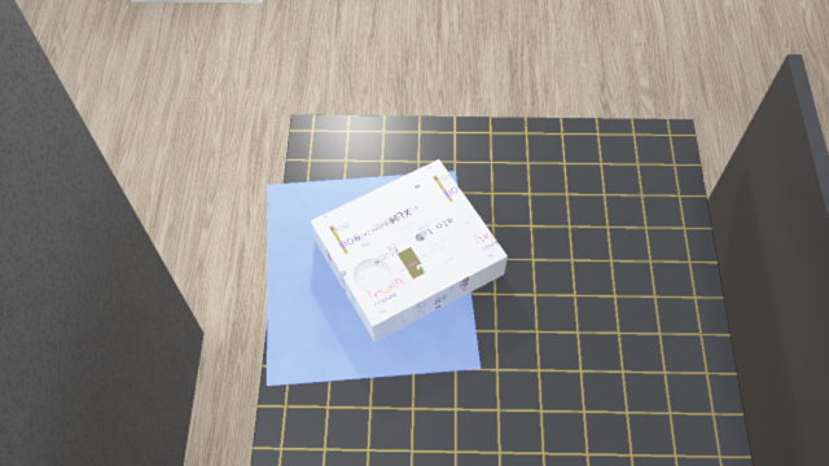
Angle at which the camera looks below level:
60 degrees
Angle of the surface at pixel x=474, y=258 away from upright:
90 degrees
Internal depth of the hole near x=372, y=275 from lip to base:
6 millimetres
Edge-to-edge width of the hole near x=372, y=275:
50 millimetres
